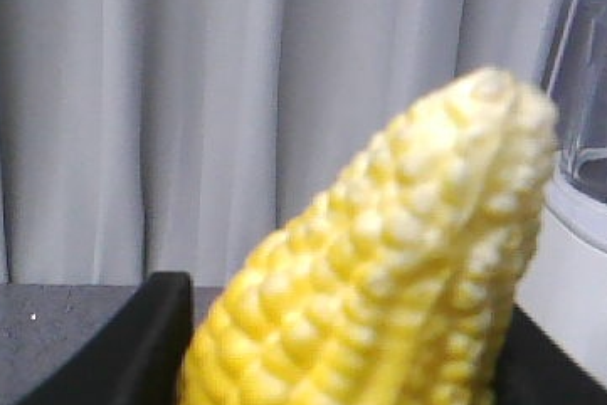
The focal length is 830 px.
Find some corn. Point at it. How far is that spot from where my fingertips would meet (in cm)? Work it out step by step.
Where the fingertips would meet: at (324, 332), depth ≈ 12.0 cm
Corn: at (335, 402), depth ≈ 8.4 cm
Ahead = object depth - fingertip depth = 8.4 - 12.0 = -3.6 cm
Right of the fingertips ≈ 0.1 cm
Down from the fingertips ≈ -0.2 cm
Total distance = sqrt(ahead^2 + right^2 + down^2) = sqrt((-3.6)^2 + 0.1^2 + (-0.2)^2) = 3.6 cm
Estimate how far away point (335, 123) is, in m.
0.80
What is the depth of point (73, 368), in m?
0.09
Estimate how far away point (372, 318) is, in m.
0.08
